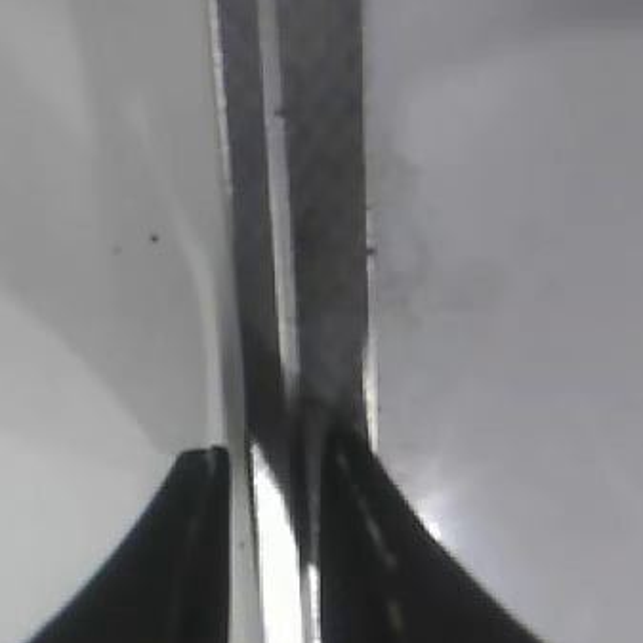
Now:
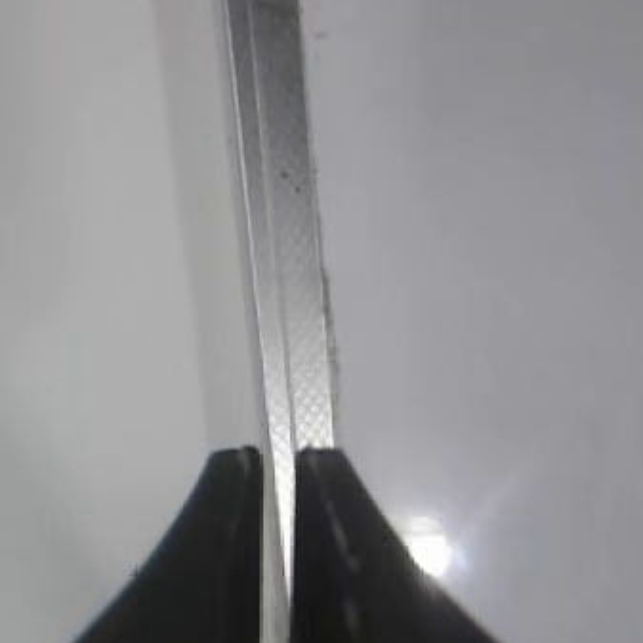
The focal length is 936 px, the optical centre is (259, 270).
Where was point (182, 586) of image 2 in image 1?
on the gripper
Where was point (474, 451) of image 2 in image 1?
out of view
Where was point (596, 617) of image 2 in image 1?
out of view
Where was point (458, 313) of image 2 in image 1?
out of view
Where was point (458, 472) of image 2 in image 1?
out of view
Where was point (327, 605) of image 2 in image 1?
on the gripper
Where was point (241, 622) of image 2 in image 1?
on the gripper
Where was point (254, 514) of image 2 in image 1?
on the gripper
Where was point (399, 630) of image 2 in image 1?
on the gripper
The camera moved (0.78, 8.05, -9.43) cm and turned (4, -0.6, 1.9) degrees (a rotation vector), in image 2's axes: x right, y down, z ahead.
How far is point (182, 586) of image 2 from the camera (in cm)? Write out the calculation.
Same point in image 1: it moves with the camera, so can't triangulate
Depth ≈ 8.4 cm
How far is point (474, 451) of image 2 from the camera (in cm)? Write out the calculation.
Same point in image 1: out of view, so can't triangulate
Depth ≈ 25.0 cm
